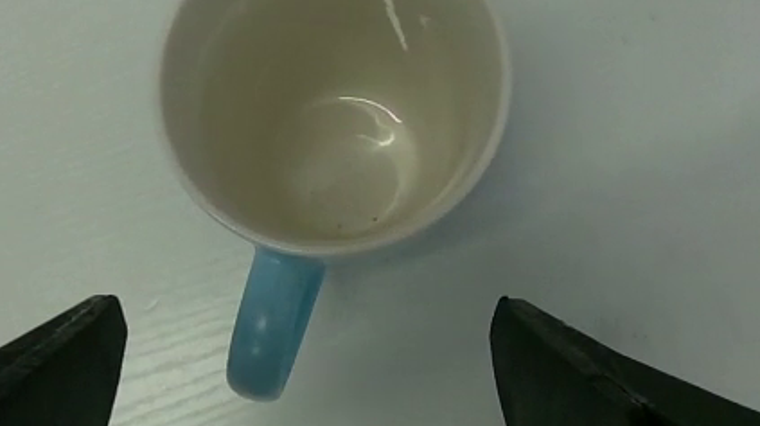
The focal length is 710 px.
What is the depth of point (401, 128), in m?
0.26
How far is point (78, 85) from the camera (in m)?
0.28
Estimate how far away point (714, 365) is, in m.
0.24
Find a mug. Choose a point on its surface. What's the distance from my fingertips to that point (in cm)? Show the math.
Where the fingertips would meet: pixel (302, 312), depth ≈ 14.9 cm
Mug: pixel (351, 99), depth ≈ 26.1 cm
Forward = object depth - fingertip depth = 26.1 - 14.9 = 11.2 cm
Right of the fingertips ≈ 1.8 cm
Down from the fingertips ≈ -6.2 cm
Total distance = √(forward² + right² + down²) = √(11.2² + 1.8² + (-6.2)²) = 12.9 cm
